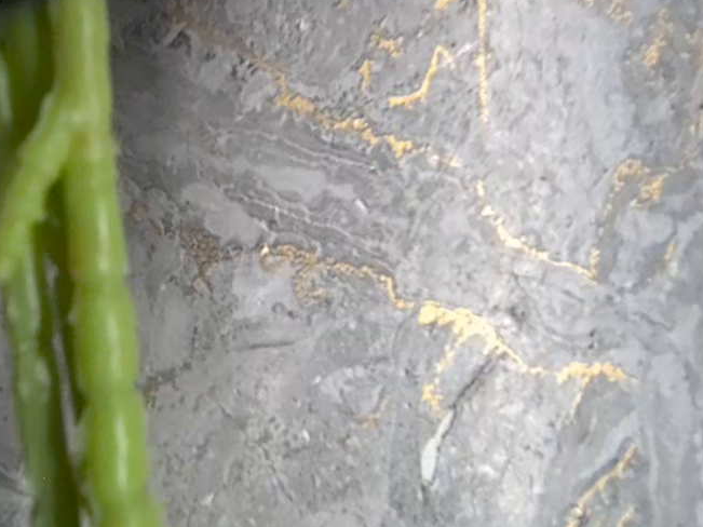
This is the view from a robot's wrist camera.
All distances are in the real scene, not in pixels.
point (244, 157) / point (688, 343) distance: 0.100 m
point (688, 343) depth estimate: 0.176 m
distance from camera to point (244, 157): 0.140 m
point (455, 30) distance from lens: 0.150 m
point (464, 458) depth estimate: 0.164 m
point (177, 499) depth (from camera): 0.145 m
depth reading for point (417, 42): 0.148 m
